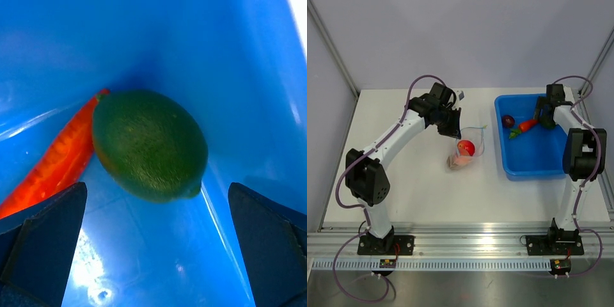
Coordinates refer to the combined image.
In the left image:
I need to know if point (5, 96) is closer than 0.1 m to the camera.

No

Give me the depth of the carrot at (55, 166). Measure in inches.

Around 7.1 in

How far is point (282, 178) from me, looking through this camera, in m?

Around 0.216 m

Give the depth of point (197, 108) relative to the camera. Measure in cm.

Around 20.3 cm

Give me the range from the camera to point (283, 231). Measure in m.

Around 0.085 m

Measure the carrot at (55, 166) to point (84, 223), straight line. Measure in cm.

Around 6.1 cm

